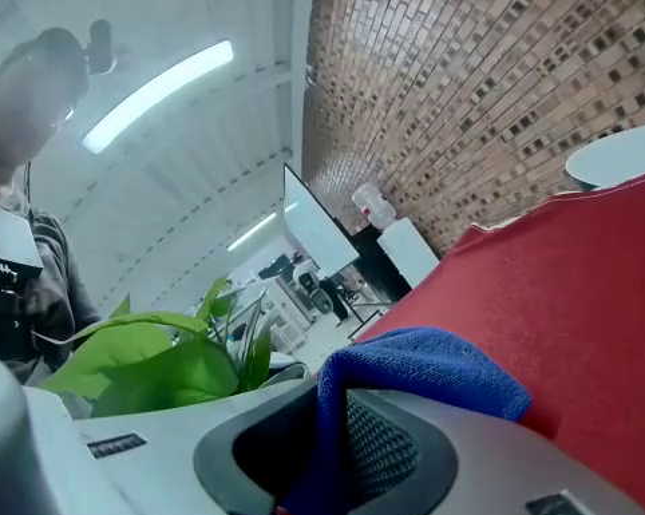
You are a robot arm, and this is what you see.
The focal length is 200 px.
Query: How far is the surface at [170, 248] from me, looking through this camera, in metres? Format: JSON
Result: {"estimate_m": 3.53}
Query: Which is at a greater distance from the camera, the surface at [323, 143] or the surface at [348, 244]? Format: JSON
Result: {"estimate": "surface at [323, 143]"}
Query: Work out how far the surface at [192, 244] is from the camera's viewpoint. (Unit: metres) Format: JSON
Result: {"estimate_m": 4.10}
Query: Estimate the distance from the camera to the surface at [308, 117]. (Unit: metres) Format: JSON
Result: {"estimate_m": 2.37}
Query: Report the depth value at the surface at [311, 88]. (Unit: metres) Format: JSON
Result: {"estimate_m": 1.95}
Query: How far back from the lens is the surface at [444, 127], in metres? Format: JSON
Result: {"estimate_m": 1.12}
